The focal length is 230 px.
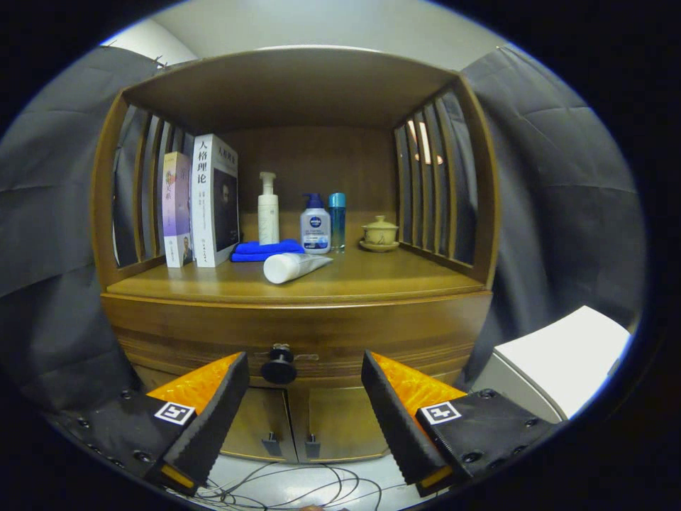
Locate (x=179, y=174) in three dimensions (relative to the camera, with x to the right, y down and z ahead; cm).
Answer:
(-27.7, -17.0, 31.4)

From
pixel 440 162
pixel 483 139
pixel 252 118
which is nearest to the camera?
pixel 483 139

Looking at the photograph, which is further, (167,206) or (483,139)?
(167,206)

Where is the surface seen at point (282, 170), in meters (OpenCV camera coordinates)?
(-0.139, -0.247, 0.537)

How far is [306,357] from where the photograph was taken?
23.5 centimetres

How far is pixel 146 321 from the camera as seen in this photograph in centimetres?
19.9

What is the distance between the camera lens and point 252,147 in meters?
0.513

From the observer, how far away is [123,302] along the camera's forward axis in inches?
7.54

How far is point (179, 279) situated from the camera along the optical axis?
268 millimetres

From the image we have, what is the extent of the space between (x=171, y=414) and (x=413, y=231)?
0.528 m

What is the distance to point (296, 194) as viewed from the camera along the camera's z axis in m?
0.553

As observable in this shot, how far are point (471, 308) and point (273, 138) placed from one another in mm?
602

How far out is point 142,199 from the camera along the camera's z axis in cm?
30.6

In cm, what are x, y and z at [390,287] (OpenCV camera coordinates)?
(6.0, 4.2, 26.8)

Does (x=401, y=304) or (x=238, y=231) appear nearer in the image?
(x=401, y=304)

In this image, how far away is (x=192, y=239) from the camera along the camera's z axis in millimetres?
375

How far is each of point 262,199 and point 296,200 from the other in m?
0.123

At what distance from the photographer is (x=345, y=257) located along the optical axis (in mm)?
439

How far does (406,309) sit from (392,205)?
1.365ft

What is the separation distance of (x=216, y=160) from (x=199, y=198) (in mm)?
86

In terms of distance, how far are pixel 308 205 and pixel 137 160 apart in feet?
1.178

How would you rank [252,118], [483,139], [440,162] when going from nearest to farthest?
[483,139] < [440,162] < [252,118]

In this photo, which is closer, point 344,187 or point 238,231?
point 238,231
